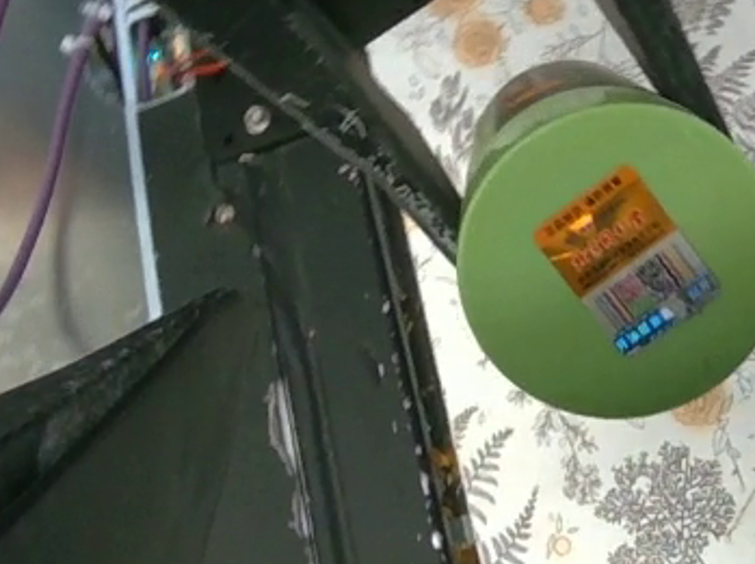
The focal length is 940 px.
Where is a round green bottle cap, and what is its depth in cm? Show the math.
Pixel: (619, 234)
Edge pixels: (536, 398), (681, 108)
Size in the image = sqrt((681 - 536)^2 + (398 - 108)^2) = 324 px
Physical size ≈ 4.9 cm
Depth = focal length * physical size / size in the image = 940 * 4.9 / 324 = 14.2 cm
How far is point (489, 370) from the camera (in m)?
0.450
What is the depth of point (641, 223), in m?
0.139
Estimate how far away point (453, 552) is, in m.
0.430
